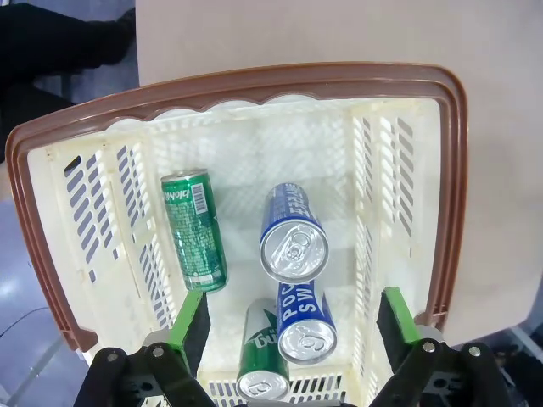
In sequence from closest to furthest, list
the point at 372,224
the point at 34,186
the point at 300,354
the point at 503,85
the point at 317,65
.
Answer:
1. the point at 317,65
2. the point at 34,186
3. the point at 300,354
4. the point at 372,224
5. the point at 503,85

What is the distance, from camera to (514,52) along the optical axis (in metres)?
0.286

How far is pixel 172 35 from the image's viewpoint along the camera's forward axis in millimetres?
293

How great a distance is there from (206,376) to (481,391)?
16.95 inches

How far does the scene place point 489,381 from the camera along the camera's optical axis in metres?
0.065

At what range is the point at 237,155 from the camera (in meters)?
0.328

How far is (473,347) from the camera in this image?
8.2 cm

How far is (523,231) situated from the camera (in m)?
0.358

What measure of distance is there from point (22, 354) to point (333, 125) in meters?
2.561

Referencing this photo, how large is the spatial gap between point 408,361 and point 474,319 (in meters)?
0.447

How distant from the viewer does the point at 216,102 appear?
12.8 centimetres

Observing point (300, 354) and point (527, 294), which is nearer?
point (300, 354)

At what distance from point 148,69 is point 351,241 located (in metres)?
0.310

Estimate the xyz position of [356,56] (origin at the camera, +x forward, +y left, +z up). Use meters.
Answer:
(0.298, -0.094, 0.166)

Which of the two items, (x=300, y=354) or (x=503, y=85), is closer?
(x=300, y=354)

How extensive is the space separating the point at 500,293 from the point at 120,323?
1.731ft

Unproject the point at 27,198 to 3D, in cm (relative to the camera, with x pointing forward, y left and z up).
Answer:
(14.0, 14.2, 0.6)

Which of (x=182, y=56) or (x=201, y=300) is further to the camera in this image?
(x=182, y=56)

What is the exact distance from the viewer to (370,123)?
0.827ft

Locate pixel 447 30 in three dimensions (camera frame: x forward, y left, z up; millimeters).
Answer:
(286, -215, 216)

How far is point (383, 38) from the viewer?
0.292 m

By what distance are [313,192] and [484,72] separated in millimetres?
276

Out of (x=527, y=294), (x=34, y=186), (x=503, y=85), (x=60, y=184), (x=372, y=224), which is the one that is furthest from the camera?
(x=527, y=294)
